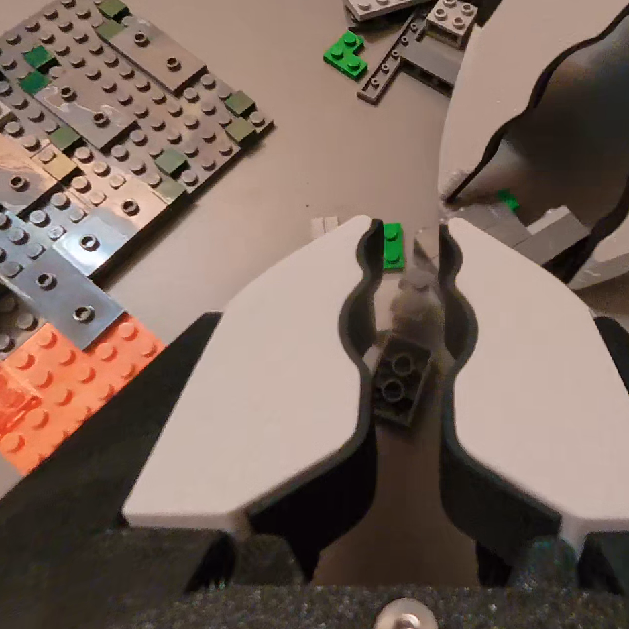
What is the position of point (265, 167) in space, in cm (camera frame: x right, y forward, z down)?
(-1.6, 19.4, -5.4)

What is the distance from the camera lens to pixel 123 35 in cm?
20.4

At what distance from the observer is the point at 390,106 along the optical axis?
0.647 ft

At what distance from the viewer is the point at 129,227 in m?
0.184

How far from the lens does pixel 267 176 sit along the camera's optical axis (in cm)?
19.3

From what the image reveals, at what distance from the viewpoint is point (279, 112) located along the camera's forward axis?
200 millimetres

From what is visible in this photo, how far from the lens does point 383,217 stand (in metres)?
0.185

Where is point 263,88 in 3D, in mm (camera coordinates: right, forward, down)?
(-18, 203, -87)

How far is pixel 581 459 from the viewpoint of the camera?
0.067m

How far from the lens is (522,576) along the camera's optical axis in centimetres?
5.7

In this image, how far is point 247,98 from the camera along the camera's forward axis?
19.4 centimetres
